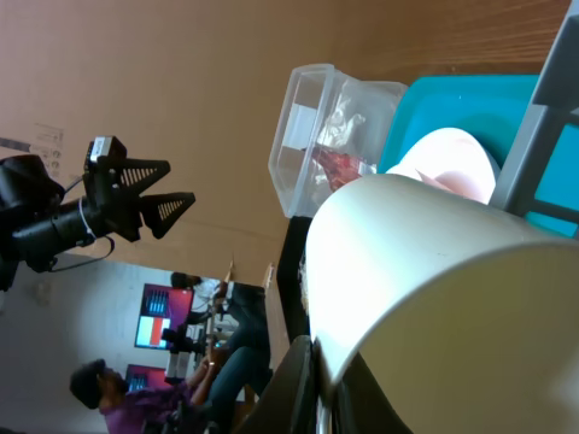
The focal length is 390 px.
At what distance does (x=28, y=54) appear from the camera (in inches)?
33.97

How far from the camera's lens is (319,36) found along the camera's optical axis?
899mm

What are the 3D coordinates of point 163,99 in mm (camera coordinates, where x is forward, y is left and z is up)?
(922, 287, 270)

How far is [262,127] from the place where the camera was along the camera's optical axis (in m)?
0.966

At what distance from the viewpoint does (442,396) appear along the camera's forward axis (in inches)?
4.94

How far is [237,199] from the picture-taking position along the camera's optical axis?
1.030 meters

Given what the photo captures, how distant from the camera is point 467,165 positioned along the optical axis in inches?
11.17

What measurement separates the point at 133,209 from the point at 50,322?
3.707 metres

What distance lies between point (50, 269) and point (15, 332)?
3.825m

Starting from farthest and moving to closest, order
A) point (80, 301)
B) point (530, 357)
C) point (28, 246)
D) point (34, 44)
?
point (80, 301), point (34, 44), point (28, 246), point (530, 357)

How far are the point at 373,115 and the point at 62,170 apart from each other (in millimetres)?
816

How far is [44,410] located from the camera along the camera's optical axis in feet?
12.589

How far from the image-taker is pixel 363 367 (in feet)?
0.247

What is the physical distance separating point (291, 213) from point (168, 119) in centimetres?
60.2

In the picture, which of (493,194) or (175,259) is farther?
(175,259)

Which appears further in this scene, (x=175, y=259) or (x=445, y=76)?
(x=175, y=259)

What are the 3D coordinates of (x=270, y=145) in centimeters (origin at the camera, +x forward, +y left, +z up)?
(98.5, 4.5, 17.9)
